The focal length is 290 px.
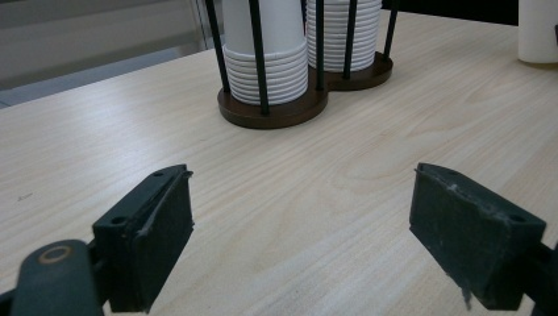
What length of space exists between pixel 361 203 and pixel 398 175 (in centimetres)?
3.7

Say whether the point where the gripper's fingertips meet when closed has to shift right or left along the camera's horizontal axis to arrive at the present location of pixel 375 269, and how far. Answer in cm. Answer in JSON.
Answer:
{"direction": "right", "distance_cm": 3.7}

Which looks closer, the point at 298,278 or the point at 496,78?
the point at 298,278

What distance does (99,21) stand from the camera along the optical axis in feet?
3.978

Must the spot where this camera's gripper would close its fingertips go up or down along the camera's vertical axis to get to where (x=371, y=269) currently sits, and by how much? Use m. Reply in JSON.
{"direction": "down", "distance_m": 0.046}

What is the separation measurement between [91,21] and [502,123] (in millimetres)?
1481

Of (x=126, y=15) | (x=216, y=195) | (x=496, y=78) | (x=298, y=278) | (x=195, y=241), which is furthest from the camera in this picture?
(x=126, y=15)

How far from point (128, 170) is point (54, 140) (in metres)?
0.100

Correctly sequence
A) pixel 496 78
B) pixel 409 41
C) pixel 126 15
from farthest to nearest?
pixel 126 15, pixel 409 41, pixel 496 78

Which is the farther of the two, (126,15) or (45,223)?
(126,15)

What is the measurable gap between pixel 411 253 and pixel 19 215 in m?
0.237

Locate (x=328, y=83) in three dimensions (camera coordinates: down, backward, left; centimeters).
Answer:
(-7.4, -28.3, -4.8)

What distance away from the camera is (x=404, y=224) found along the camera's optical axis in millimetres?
157

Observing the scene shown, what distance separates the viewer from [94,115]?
0.285 m

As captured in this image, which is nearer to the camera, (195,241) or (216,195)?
(195,241)

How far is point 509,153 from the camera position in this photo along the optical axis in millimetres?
198

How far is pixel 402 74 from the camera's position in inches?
12.32

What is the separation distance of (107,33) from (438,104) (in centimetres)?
143.3

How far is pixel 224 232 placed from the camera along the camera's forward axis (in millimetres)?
161

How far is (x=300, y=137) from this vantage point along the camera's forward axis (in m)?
0.230

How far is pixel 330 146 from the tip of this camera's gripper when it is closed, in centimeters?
10.9

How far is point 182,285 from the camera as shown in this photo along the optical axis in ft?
0.451

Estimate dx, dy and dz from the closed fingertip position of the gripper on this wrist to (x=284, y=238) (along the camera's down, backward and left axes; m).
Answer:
(0.036, -0.041, 0.007)

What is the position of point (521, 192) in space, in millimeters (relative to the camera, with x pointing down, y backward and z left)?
(20, -169, -145)

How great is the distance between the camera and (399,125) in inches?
9.23

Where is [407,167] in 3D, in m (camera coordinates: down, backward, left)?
(0.006, -0.193, -0.087)

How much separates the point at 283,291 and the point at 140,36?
1.501 m
